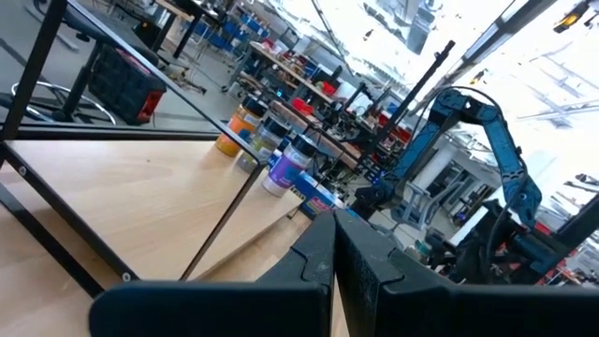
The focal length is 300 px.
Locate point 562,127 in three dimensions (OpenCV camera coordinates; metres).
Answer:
(2.679, -0.440, 3.082)

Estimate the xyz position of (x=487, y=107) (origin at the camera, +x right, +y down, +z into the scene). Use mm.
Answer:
(392, -134, 634)

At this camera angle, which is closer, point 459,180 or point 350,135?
point 350,135

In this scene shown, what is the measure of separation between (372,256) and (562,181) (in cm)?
369.5

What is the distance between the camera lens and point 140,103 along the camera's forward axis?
2099 millimetres

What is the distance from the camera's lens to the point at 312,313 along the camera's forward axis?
3.5 centimetres

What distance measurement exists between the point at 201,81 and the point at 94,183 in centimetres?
385.3

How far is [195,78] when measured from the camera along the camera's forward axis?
3769mm

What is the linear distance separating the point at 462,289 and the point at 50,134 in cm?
45.2

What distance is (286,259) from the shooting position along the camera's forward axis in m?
0.069

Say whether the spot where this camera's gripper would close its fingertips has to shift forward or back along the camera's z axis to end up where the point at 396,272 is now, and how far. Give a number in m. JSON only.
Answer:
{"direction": "back", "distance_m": 0.048}

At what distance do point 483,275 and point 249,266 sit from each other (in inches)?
18.31

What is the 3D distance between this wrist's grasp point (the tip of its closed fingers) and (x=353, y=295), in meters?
0.036

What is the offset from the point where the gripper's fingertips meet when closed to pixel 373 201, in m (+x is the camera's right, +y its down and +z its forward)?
(0.167, 0.057, 0.632)

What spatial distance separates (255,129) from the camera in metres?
0.533

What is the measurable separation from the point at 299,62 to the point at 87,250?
380.8 centimetres

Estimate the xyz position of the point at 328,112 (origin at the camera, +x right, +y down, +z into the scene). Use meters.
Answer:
(0.199, -0.435, 2.284)

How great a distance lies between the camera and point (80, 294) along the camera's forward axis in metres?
0.231

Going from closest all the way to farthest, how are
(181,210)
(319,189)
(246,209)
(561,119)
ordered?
(181,210) < (246,209) < (319,189) < (561,119)

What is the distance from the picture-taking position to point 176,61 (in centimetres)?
373.2

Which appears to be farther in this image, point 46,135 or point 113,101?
point 113,101

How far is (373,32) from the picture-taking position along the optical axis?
3.536m

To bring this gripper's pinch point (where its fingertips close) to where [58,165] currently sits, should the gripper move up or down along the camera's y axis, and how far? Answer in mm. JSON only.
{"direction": "up", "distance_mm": 24}

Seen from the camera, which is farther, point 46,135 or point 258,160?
point 46,135

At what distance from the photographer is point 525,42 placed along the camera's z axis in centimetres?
267.3

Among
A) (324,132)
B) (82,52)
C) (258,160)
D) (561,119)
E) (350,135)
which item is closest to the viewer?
(258,160)

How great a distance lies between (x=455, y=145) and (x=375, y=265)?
11.305 feet
